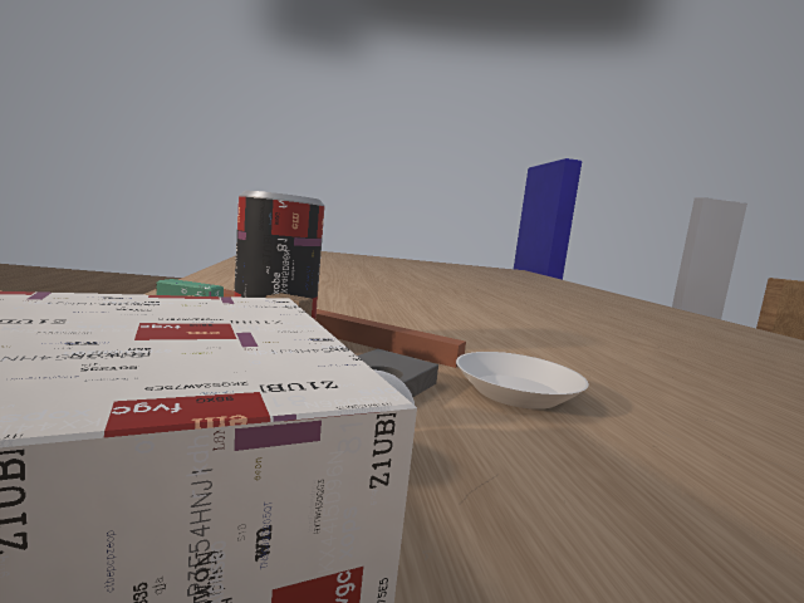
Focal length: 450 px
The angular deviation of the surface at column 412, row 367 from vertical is 90 degrees.
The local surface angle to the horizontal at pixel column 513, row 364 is 45 degrees.
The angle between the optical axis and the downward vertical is 81 degrees.
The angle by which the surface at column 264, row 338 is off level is 0 degrees.
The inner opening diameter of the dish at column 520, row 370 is 0.088 m.
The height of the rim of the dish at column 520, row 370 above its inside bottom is 0.014 m.
